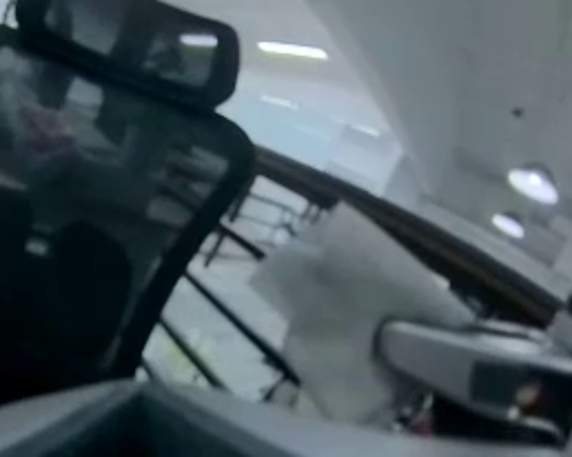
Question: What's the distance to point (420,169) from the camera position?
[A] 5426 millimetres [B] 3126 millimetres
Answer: A

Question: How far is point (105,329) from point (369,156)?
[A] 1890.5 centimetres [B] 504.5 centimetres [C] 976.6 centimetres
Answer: B

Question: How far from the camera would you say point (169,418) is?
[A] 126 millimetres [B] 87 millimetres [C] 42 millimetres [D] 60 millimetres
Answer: B

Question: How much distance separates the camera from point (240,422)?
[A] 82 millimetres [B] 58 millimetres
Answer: A

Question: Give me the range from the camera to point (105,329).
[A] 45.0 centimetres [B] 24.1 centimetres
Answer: A

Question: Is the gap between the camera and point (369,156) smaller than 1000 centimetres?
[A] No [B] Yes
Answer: B

